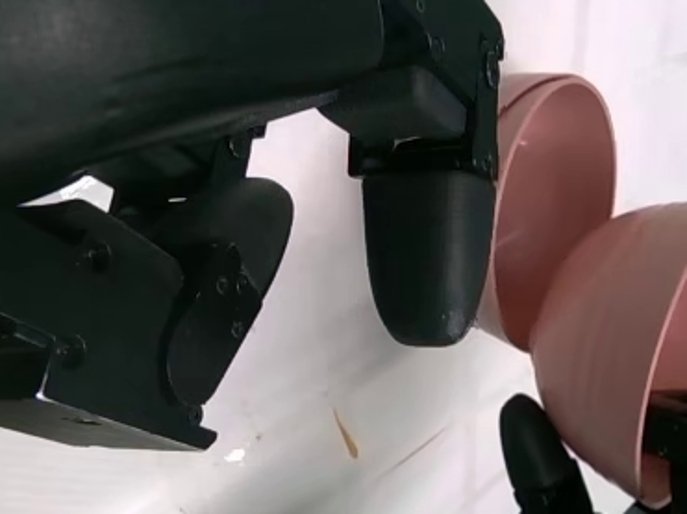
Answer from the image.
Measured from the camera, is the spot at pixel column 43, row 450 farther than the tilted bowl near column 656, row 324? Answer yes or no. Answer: yes
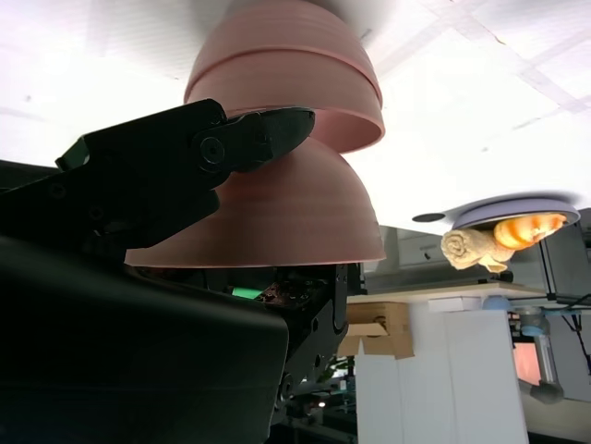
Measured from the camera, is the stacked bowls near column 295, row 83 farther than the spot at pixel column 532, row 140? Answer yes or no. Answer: no
